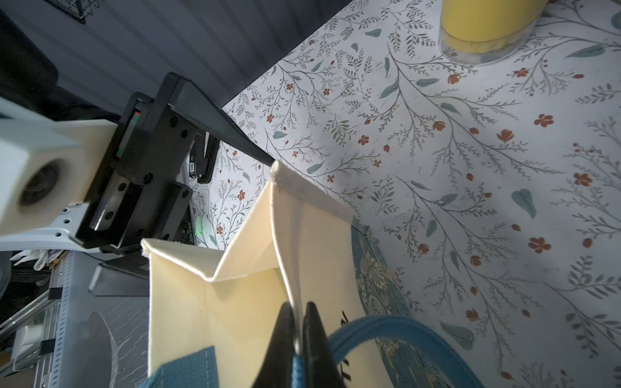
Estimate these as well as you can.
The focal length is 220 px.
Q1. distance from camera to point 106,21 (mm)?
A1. 393 millimetres

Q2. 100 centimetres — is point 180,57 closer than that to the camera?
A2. Yes

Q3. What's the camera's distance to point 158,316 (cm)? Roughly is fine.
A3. 12 centimetres

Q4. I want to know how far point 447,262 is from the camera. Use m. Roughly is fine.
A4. 0.26 metres

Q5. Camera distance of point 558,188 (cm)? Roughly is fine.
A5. 24 centimetres

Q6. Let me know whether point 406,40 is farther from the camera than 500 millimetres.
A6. No

